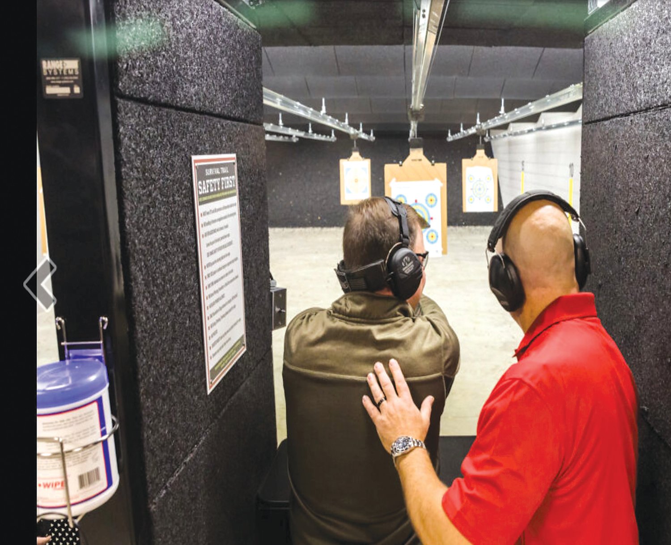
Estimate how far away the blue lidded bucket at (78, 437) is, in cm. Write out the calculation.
Endpoints: (77, 358), (77, 518)
Actual span ≈ 21.7 cm
Span in the image = 518 - 358 = 160 px
Focal length ≈ 570 px
Distance from the camera = focal length · actual span / span in the image = 570 · 21.7 / 160 = 77.3 cm
